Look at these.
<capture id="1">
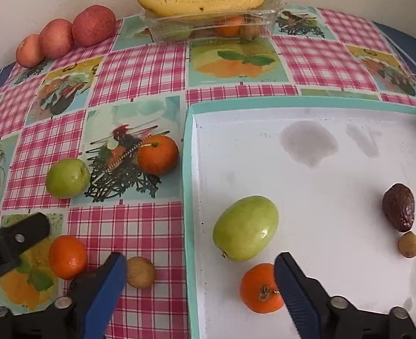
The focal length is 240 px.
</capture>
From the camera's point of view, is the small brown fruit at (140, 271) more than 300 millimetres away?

No

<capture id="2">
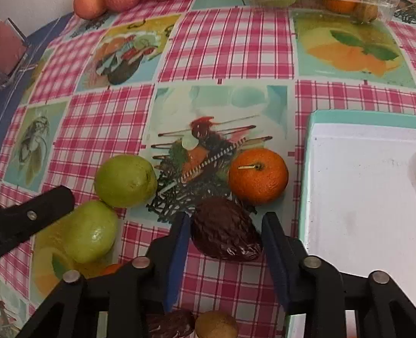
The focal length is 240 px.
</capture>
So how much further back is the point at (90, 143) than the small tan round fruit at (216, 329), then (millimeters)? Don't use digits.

Ninety-four millimetres

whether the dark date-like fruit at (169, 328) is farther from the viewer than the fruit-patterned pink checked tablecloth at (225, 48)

No

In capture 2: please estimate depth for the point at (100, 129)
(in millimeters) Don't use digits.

Two hundred six millimetres

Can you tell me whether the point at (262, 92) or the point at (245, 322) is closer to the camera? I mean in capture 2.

The point at (245, 322)

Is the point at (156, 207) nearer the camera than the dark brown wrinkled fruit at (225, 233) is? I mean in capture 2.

No

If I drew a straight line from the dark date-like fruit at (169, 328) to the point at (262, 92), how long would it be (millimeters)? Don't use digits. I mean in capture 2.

One hundred seventy-seven millimetres

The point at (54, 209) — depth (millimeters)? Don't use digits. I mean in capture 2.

One hundred sixteen millimetres

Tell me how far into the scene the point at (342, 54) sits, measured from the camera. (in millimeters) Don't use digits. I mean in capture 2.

One hundred sixty-one millimetres

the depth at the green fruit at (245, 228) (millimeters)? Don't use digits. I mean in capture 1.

One hundred forty-three millimetres

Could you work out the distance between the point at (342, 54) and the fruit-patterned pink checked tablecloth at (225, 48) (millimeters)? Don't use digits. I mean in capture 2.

One hundred six millimetres

